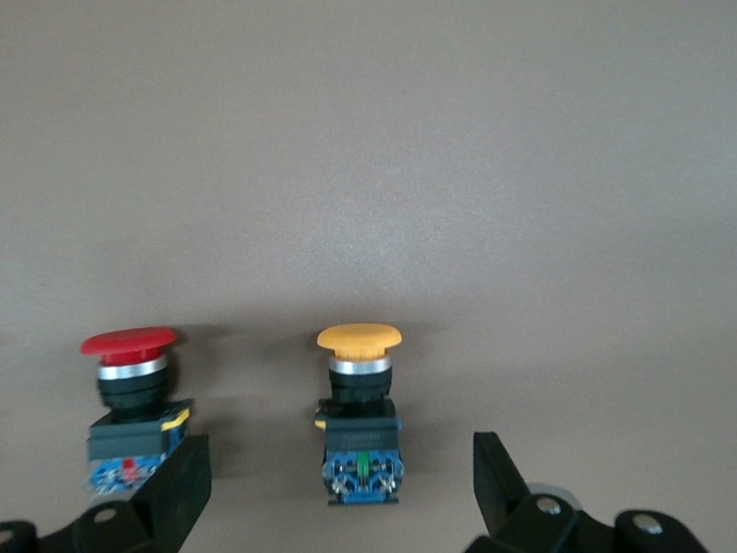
Taking 100 mm as the threshold, is the yellow button beyond it from the camera? True or false? Don't guess: give "NOT_FOUND" if it isn't shown.
true

